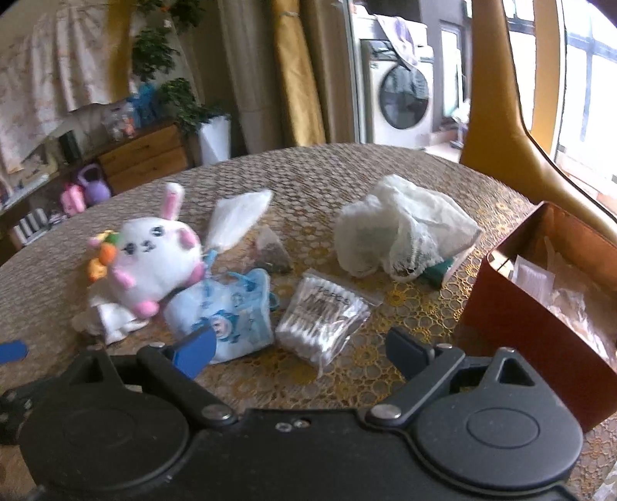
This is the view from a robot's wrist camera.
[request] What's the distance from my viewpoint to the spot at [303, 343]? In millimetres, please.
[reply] 208
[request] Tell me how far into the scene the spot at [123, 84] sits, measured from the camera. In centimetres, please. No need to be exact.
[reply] 121
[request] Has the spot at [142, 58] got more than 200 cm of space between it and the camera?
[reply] no
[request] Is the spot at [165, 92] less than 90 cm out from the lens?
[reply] no
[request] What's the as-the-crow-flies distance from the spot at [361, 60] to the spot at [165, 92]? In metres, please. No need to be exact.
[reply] 1.17
